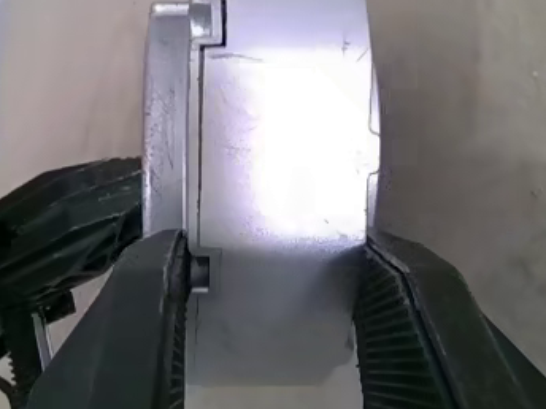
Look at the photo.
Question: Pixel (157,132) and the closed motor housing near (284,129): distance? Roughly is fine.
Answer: Approximately 21 mm.

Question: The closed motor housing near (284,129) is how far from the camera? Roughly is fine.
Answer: Around 91 mm.

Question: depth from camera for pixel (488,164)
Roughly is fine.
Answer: Around 125 mm.

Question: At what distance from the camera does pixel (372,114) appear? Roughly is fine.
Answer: 93 mm, roughly.

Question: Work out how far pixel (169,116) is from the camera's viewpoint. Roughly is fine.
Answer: About 97 mm.

